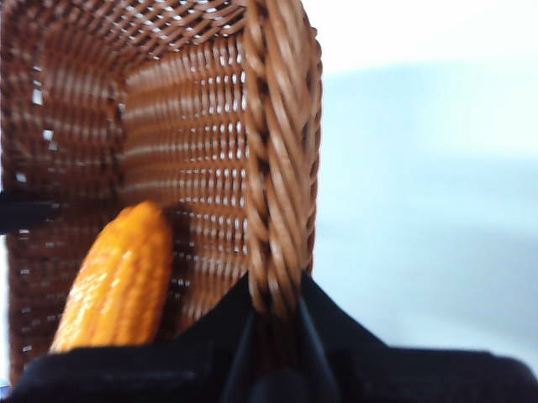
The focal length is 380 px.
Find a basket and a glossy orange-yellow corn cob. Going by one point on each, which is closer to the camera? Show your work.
Basket: at (181, 104), depth ≈ 21.9 cm
Glossy orange-yellow corn cob: at (116, 297), depth ≈ 18.7 cm
Depths: 18.7 < 21.9
Answer: glossy orange-yellow corn cob
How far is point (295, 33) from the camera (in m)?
0.102
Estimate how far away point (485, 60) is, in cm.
29.9
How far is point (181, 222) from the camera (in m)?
0.219
